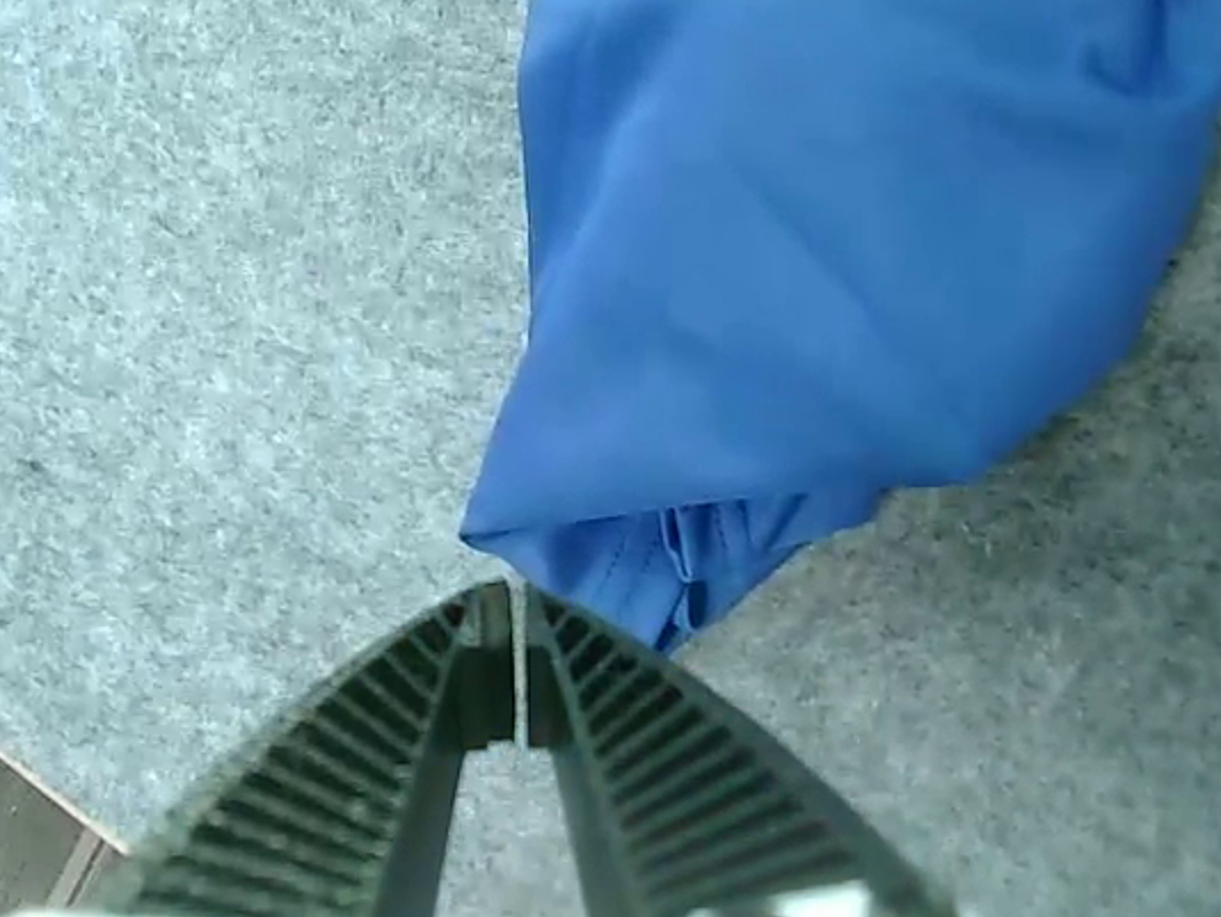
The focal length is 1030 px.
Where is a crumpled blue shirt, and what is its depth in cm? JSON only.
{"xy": [849, 225], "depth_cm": 19.1}
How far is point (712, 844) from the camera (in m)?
0.086
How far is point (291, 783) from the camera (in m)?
0.094
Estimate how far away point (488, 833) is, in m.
0.262
